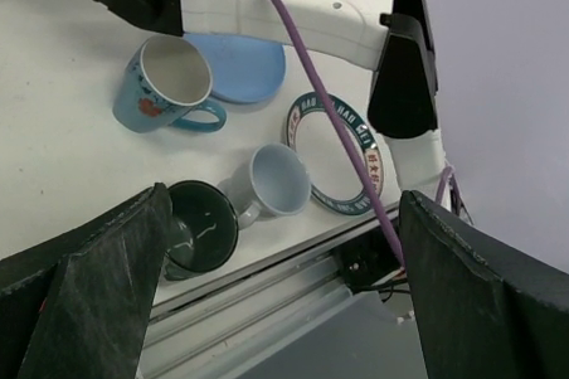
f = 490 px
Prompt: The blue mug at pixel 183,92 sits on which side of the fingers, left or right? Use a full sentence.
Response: The lateral correction needed for the blue mug at pixel 183,92 is to the left.

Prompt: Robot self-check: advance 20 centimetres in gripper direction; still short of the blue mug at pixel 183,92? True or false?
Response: True.

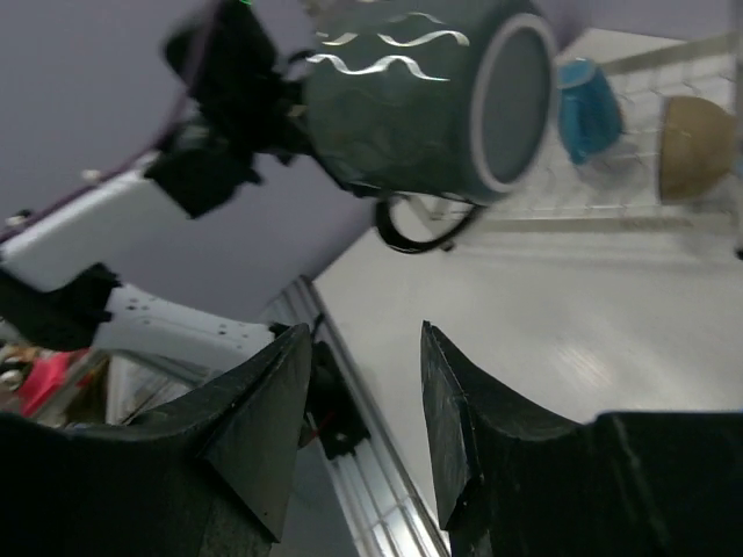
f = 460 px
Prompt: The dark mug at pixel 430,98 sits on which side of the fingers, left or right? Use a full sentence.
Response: The lateral correction needed for the dark mug at pixel 430,98 is to the right.

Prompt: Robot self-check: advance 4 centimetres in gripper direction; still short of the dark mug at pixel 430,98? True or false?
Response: True.

